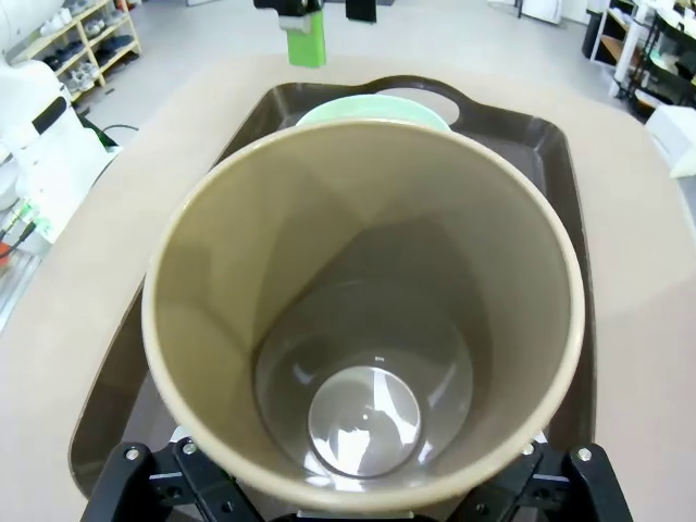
### Is it the case that point (13, 306) lies farther from the camera than point (302, 418)?
yes

### Depth of the tumbler at (364, 315) from the viewer?
approximately 144mm

### Using depth, how far is point (42, 325) from the tumbler at (364, 315)?
approximately 283mm

### Distance from camera to point (563, 47) minus distance to point (491, 99): what is it?
approximately 1979mm

